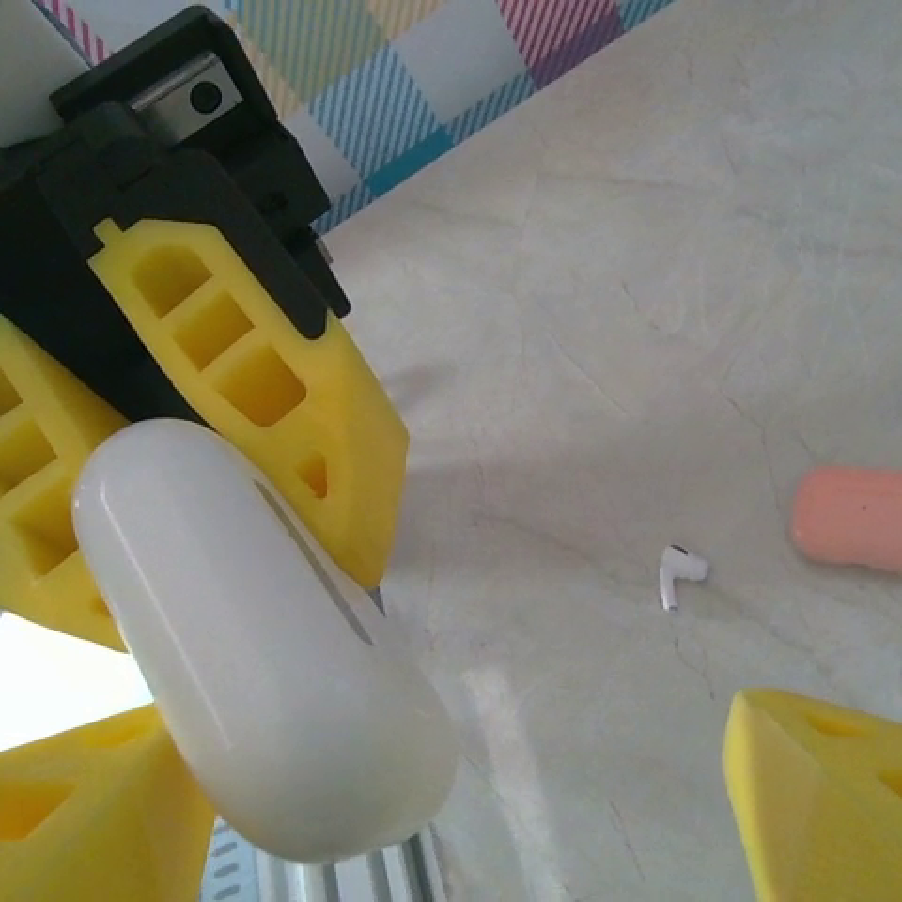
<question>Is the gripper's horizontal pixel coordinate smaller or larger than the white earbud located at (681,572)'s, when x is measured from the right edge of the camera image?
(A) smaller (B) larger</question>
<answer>B</answer>
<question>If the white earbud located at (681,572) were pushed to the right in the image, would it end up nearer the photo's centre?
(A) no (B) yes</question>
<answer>A</answer>
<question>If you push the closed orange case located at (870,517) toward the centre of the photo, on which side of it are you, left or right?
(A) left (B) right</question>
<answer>B</answer>
